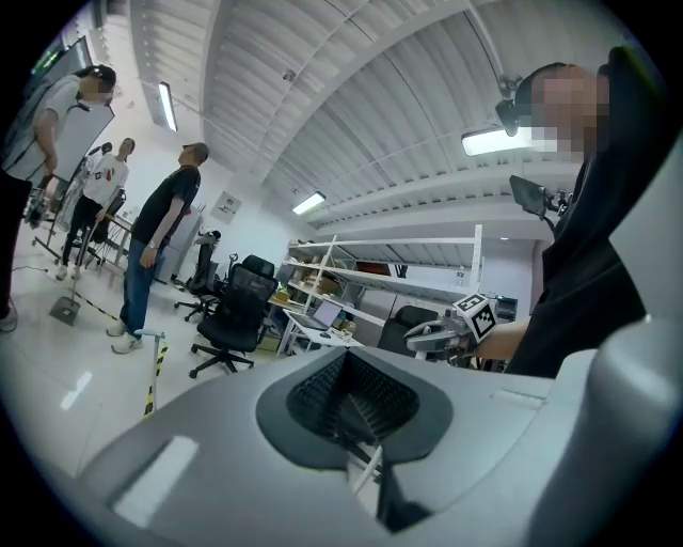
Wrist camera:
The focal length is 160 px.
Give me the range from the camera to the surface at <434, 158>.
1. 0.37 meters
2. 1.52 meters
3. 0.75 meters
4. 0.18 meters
2.

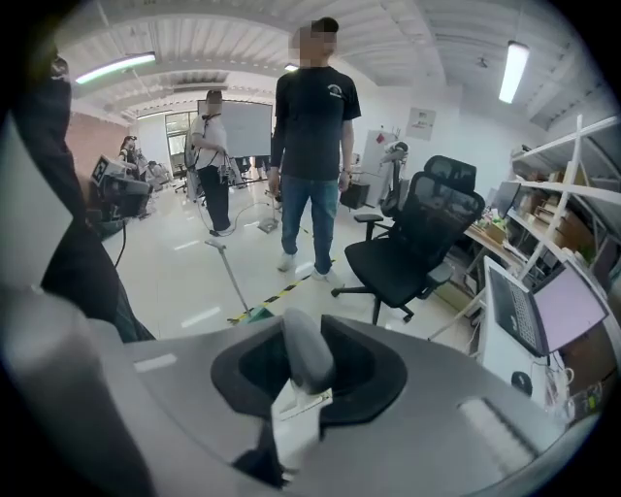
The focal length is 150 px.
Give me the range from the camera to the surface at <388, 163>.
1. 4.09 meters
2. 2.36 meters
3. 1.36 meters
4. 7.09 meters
2.

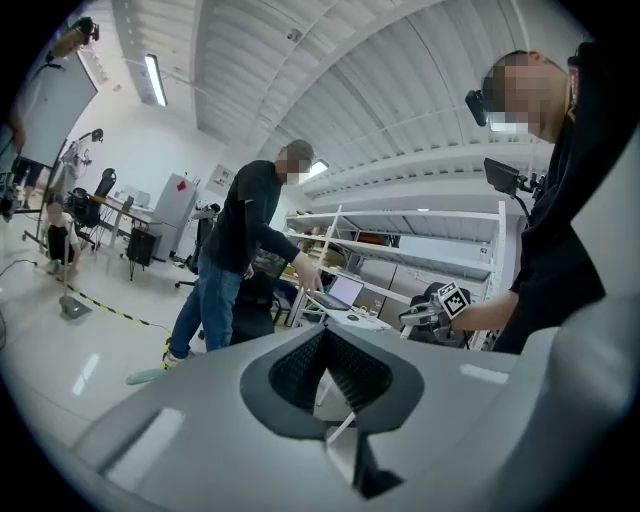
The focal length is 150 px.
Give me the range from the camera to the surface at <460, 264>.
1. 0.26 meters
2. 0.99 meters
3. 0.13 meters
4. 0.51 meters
2.

